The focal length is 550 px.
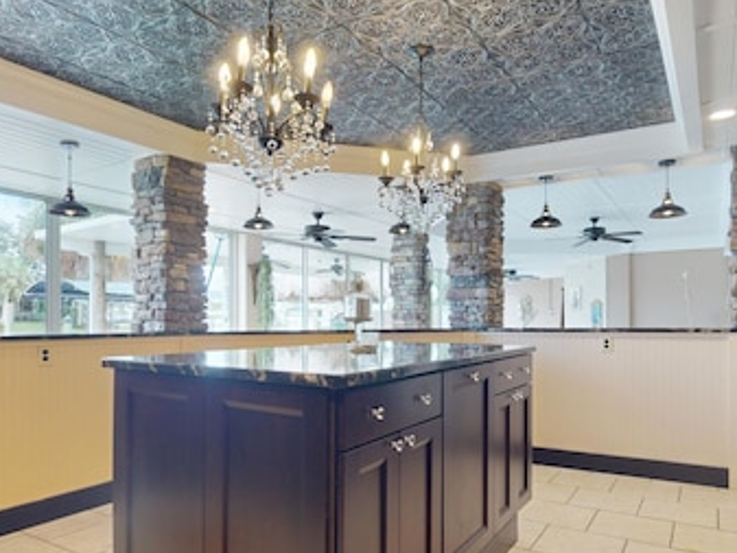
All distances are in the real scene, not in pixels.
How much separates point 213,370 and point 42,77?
105 inches

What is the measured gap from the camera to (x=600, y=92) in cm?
336

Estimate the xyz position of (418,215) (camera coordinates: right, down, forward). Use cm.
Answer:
(31, -35, 333)

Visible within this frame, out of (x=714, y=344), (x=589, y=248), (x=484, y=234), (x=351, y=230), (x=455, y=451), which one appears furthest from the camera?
(x=589, y=248)

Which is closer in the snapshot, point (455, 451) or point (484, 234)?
point (455, 451)

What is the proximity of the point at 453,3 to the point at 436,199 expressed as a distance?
1064mm

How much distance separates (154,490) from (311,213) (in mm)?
5073

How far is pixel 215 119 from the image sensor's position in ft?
7.72

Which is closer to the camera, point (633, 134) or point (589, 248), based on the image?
point (633, 134)

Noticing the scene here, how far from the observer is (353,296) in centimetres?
234

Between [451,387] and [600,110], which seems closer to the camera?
[451,387]

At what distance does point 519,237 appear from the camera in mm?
8287

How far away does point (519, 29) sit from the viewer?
2.71m

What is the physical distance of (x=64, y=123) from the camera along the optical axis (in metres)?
3.54

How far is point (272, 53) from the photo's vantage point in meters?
2.21

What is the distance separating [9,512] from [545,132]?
404 cm

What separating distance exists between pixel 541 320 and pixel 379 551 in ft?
42.7

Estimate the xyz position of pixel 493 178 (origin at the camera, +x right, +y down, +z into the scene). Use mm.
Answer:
(1060, -808, 4652)

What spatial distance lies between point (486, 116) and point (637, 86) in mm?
961

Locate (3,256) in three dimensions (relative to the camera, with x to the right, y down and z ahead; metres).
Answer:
(-3.67, -0.17, 5.91)

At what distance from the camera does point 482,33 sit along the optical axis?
9.07ft

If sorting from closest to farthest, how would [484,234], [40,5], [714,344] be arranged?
[40,5] < [714,344] < [484,234]

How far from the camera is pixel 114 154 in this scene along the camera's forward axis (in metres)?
4.45
